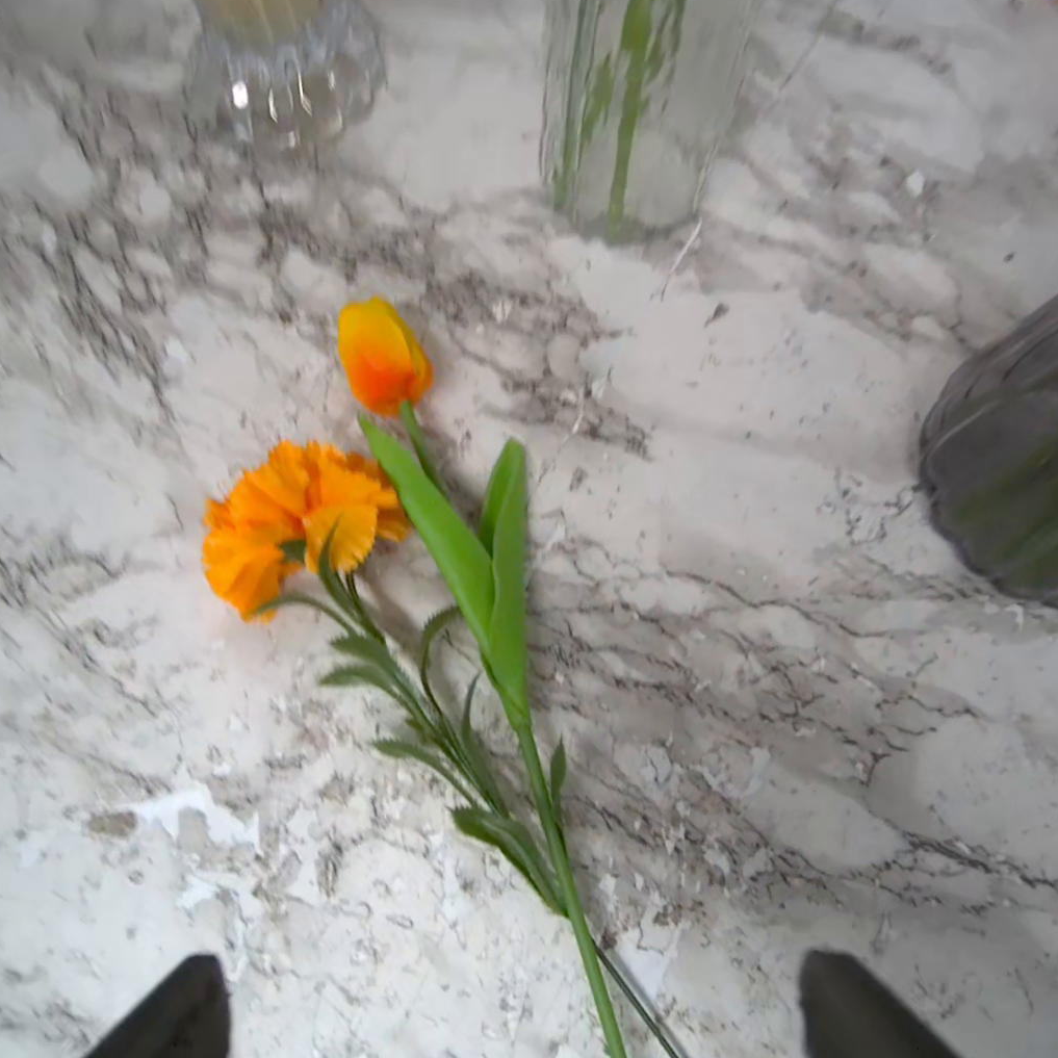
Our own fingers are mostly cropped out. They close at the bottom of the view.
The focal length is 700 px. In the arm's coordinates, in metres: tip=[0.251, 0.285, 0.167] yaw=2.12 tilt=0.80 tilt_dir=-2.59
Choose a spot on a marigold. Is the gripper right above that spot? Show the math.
Marigold: at (317, 493)
Spot straight below the gripper: (501, 921)
Gap right in the picture ≈ -0.064 m
Gap up in the picture ≈ 0.127 m
Picture right, in the arm's axes = (cos(yaw), sin(yaw)) = (cos(2.12), sin(2.12)) = (-0.522, 0.853)
Picture up, in the arm's axes = (-sin(yaw), cos(yaw)) = (-0.853, -0.522)
Move = gap right × picture right + gap up × picture up = -0.064 × (-0.522, 0.853) + 0.127 × (-0.853, -0.522) = (-0.075, -0.121) m
Goal = tip + move = (0.251, 0.285) + (-0.075, -0.121) = (0.176, 0.164) m
Length of the move = √((-0.075)² + (-0.121)²) = 0.142 m
Lined up (within 0.02 m)? 0.142 ≥ 0.02, so no
